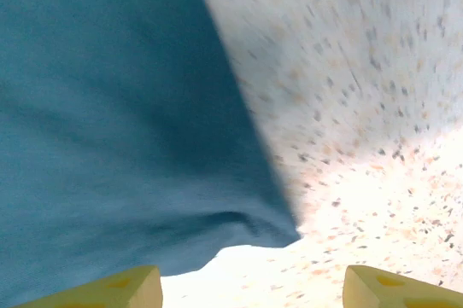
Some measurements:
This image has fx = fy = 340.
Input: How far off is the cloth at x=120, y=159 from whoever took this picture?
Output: That's 12.9 cm.
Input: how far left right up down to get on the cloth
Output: About 5.1 cm to the left and 1.5 cm up.
